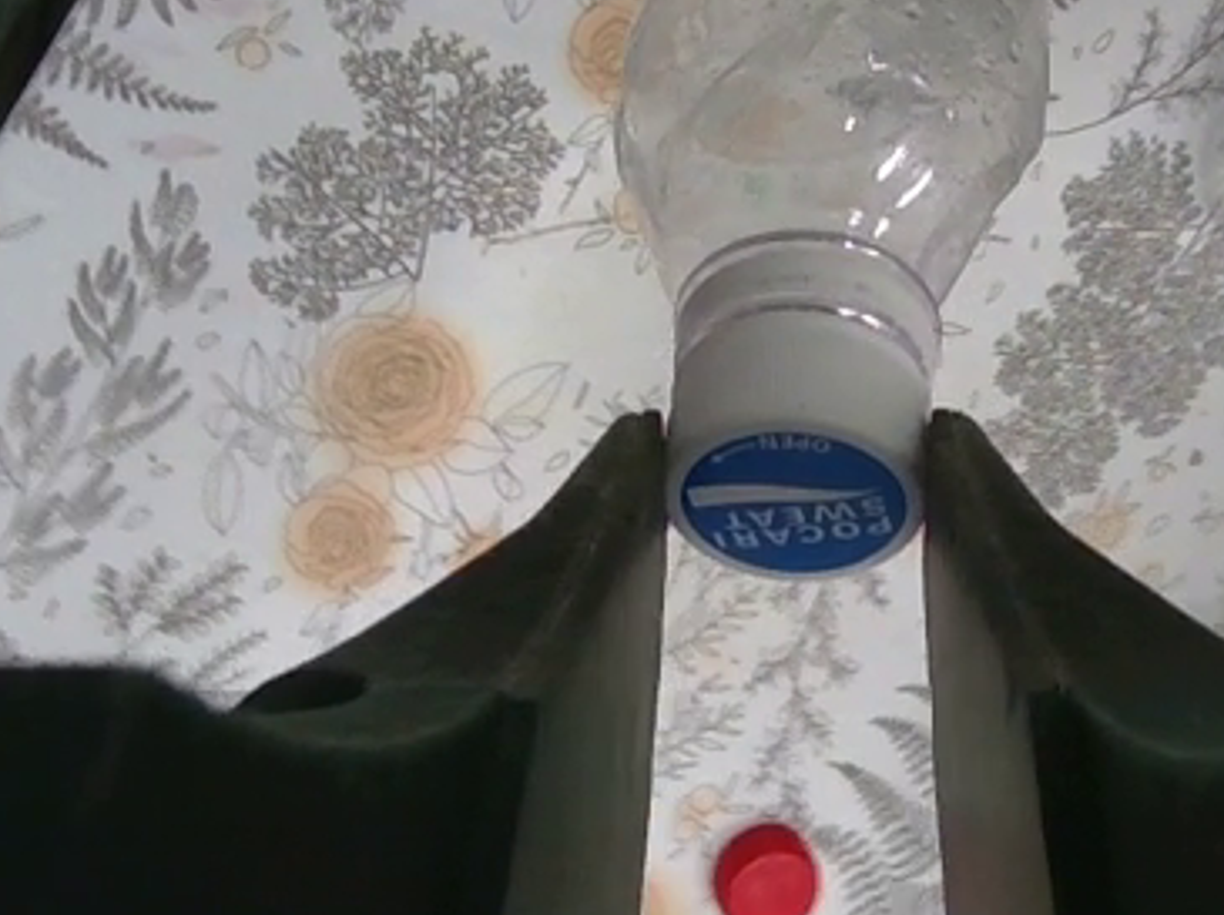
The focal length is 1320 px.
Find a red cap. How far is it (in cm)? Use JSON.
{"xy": [762, 866], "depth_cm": 38.7}
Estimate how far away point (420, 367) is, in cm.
34.2
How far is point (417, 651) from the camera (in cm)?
8.4
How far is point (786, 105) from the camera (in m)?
0.16
